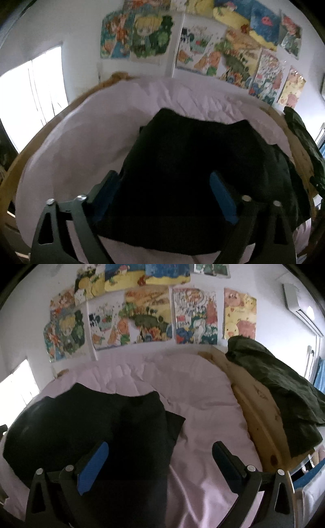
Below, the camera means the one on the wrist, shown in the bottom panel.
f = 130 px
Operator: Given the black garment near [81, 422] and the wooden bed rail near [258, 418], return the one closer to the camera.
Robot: the black garment
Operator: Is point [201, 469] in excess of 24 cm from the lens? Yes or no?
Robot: no
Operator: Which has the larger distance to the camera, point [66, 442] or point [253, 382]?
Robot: point [253, 382]
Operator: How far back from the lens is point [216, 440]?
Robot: 23.4 cm
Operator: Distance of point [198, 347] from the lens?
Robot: 68.4 cm
